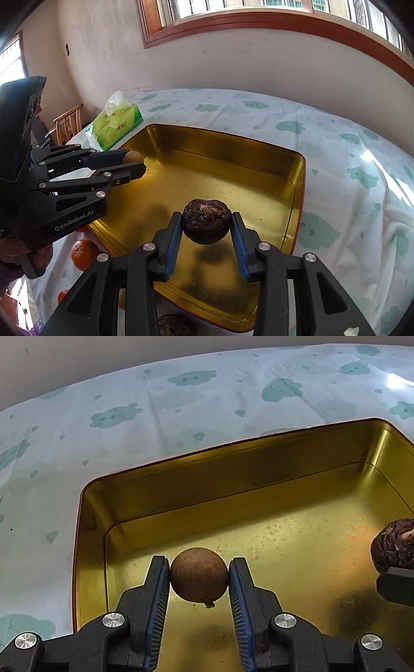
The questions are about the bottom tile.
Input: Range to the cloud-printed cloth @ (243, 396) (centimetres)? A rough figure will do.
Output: ~33 cm
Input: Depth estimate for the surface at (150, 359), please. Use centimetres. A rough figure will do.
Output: ~52 cm
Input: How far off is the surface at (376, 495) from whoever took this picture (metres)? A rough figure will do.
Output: ~0.21 m
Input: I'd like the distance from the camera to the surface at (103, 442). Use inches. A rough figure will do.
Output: ~11 in
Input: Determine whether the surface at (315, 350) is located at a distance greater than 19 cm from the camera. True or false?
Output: true
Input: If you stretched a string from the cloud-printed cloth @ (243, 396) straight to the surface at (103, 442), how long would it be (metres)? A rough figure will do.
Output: ~0.17 m
